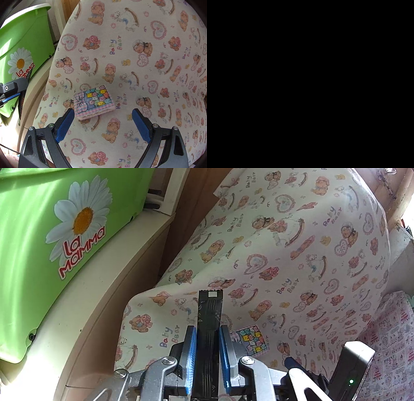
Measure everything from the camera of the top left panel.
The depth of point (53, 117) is 15.1 centimetres.
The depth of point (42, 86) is 23.5 centimetres.
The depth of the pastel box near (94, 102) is 13.9 centimetres.
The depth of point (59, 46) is 12.2 centimetres.
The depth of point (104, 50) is 14.5 centimetres.
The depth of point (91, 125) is 14.0 centimetres.
